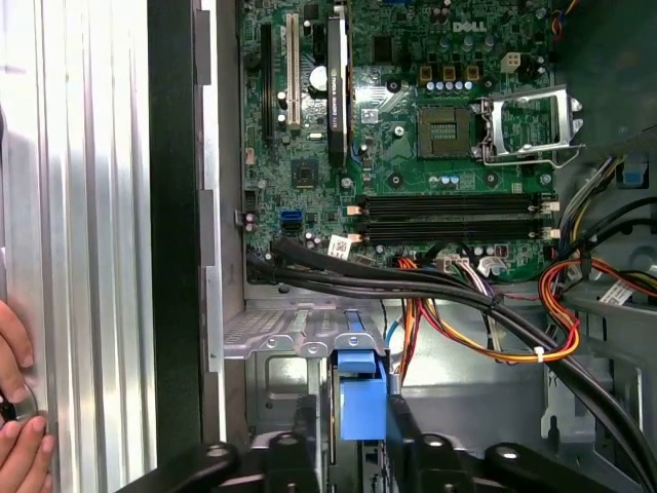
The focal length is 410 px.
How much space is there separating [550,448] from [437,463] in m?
0.299

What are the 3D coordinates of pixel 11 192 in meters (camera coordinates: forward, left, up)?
(0.340, 0.268, 0.050)

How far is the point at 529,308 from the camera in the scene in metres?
0.321

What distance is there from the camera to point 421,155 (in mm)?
317

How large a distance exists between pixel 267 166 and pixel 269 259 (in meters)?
0.073

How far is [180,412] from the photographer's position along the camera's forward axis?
0.163m

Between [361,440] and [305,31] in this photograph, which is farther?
[305,31]

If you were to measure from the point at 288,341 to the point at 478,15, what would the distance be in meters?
0.299

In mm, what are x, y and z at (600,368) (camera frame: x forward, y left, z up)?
(320, -216, -93)

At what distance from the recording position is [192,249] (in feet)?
0.537

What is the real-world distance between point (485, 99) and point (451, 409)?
0.250 metres

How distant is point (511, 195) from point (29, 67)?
1.347ft

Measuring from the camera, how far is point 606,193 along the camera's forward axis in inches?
12.78

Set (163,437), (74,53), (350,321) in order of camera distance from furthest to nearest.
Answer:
(74,53), (350,321), (163,437)

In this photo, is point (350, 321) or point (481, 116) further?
point (481, 116)

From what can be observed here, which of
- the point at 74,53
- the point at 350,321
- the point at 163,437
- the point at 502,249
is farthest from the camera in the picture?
the point at 74,53

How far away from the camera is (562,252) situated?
1.003 feet

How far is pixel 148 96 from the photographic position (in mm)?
164

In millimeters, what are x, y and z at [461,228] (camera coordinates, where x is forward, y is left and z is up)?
(313, -102, 17)

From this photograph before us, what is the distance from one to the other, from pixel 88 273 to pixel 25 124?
0.137m

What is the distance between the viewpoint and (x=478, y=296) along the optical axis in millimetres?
256

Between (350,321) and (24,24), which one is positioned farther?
(24,24)

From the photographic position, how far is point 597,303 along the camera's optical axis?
260mm
